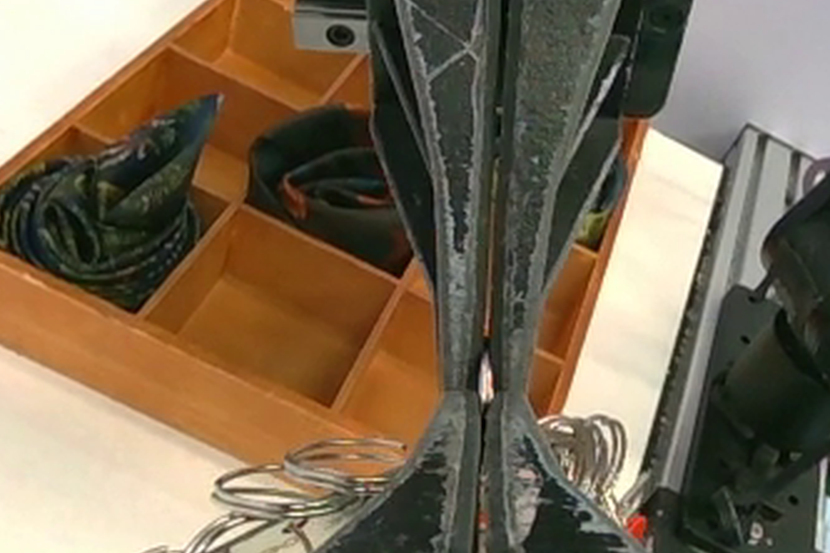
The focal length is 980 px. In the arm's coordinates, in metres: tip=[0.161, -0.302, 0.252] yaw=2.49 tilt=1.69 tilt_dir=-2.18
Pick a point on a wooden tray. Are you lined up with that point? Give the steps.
Wooden tray: at (275, 345)
Spot straight below the gripper: (483, 412)
Gap right in the image ~ -0.025 m
Gap up in the image ~ 0.215 m
Image right, in the arm's axes = (cos(yaw), sin(yaw)) = (cos(2.49), sin(2.49)) = (-0.795, 0.606)
Image up, in the arm's axes = (-sin(yaw), cos(yaw)) = (-0.606, -0.795)
Move = gap right * image right + gap up * image up = -0.025 * (-0.795, 0.606) + 0.215 * (-0.606, -0.795) = (-0.110, -0.186) m
Target = tip + move = (0.161, -0.302) + (-0.110, -0.186) = (0.051, -0.488) m
Distance to move = sqrt((-0.110)**2 + (-0.186)**2) = 0.216 m
Lined up (within 0.02 m)? 0.216 >= 0.02, so no
